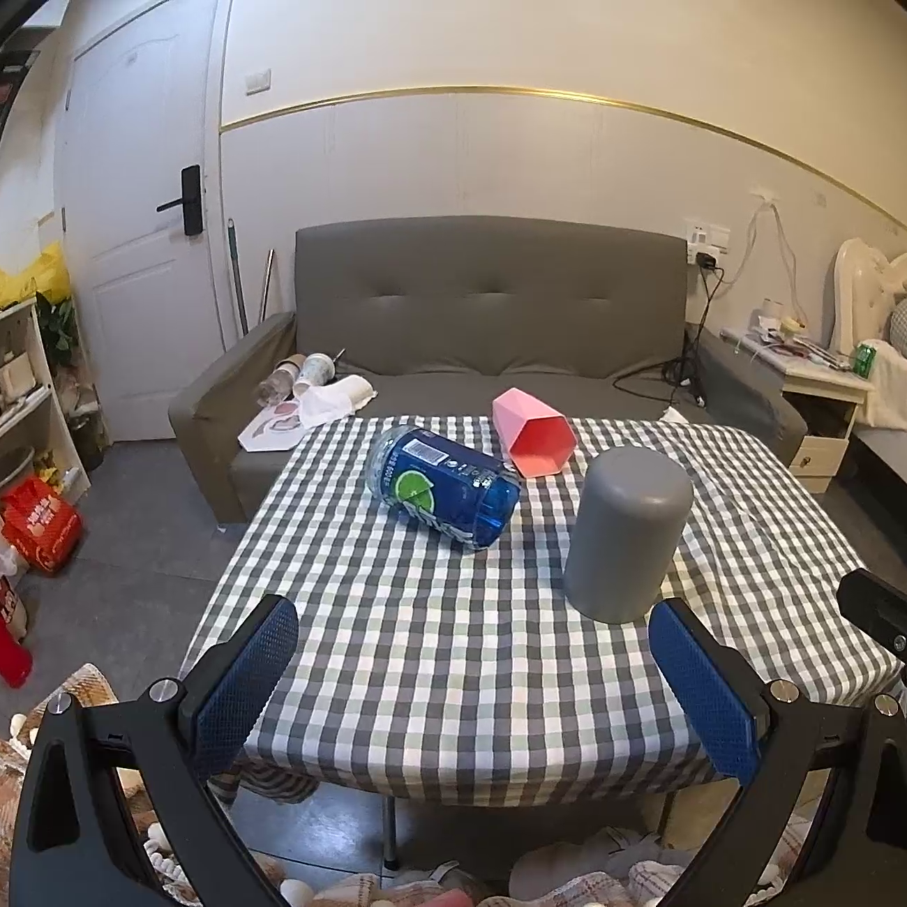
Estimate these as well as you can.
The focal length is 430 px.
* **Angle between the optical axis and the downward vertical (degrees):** 59
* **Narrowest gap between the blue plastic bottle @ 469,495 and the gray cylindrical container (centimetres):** 6.3
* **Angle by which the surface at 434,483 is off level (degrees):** 55
